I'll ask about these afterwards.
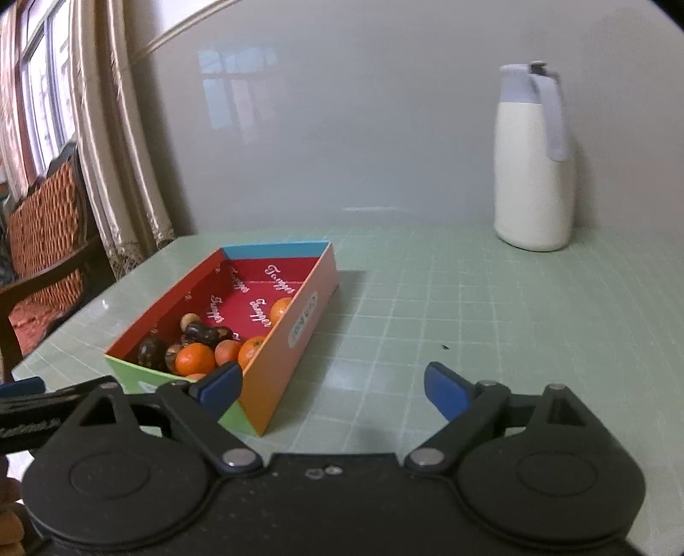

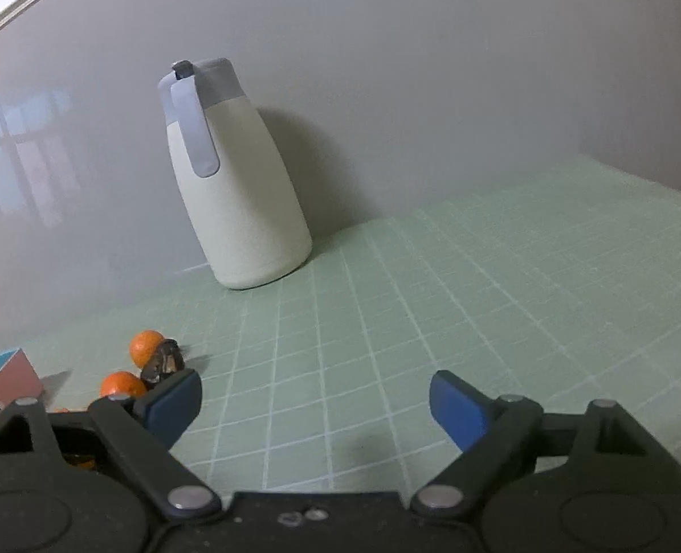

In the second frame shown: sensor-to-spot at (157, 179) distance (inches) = 22
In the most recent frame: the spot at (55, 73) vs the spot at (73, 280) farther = spot at (73, 280)
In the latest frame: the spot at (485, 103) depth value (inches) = 21
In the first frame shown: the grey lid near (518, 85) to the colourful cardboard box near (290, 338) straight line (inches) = 16
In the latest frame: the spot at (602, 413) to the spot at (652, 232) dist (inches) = 13
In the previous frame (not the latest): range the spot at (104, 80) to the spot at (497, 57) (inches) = 35
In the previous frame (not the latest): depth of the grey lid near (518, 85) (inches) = 12
